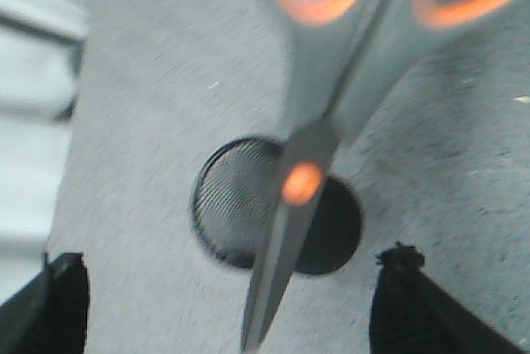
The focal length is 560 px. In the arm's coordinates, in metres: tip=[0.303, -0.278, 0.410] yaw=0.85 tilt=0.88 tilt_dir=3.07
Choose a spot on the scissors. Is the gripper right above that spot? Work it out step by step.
Scissors: pixel (350, 58)
Going straight down, the gripper lands at: (497, 316)
Gap right in the picture ≈ 0.010 m (measured parallel to the ground, though from here the point appears left of the landing spot)
Gap up in the picture ≈ 0.071 m
Picture right, in the arm's axes = (cos(yaw), sin(yaw)) = (cos(0.85), sin(0.85)) = (0.660, 0.751)
Picture up, in the arm's axes = (-sin(yaw), cos(yaw)) = (-0.751, 0.660)
Move = gap right × picture right + gap up × picture up = 0.010 × (0.660, 0.751) + 0.071 × (-0.751, 0.660) = (-0.047, 0.054) m
Goal = tip + move = (0.303, -0.278) + (-0.047, 0.054) = (0.256, -0.224) m
Length of the move = √((-0.047)² + 0.054²) = 0.072 m
Lined up (within 0.02 m)? 0.072 ≥ 0.02, so no
